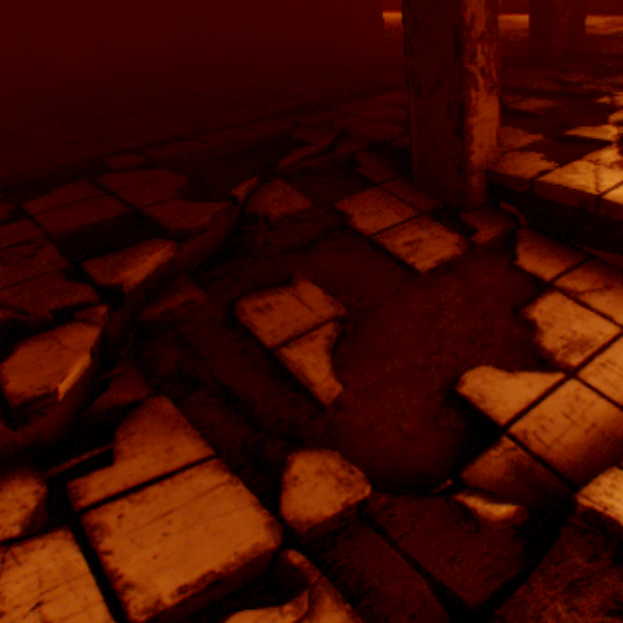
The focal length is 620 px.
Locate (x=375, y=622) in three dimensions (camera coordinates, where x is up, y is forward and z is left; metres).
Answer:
(-0.93, 2.09, -0.22)

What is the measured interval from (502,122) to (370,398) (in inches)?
148

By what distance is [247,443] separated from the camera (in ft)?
9.59

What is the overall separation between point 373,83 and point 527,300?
484cm

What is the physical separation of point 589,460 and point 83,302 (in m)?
2.60

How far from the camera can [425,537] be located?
2350mm

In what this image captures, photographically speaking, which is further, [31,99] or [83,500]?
[31,99]

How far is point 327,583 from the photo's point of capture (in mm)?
2132

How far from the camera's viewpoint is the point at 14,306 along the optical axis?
357 cm

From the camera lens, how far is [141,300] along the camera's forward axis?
375cm

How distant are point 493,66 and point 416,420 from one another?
2.56 metres

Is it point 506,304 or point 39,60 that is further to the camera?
point 39,60

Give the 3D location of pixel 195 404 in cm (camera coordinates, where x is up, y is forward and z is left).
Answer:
(-41, 317, 52)

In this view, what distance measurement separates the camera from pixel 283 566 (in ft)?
7.34

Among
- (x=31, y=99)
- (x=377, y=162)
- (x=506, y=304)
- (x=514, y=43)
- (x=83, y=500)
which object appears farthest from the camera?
(x=514, y=43)

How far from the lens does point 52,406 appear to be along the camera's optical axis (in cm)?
285

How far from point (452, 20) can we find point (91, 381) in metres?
3.03

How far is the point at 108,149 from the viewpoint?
5.96m

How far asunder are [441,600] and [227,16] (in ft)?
35.1

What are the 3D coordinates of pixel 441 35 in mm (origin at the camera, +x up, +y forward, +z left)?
(1914, 3928, -900)

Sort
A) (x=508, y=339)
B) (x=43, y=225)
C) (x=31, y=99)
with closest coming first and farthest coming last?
(x=508, y=339), (x=43, y=225), (x=31, y=99)

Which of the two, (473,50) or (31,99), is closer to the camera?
(473,50)

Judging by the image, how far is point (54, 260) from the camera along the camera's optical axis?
389cm
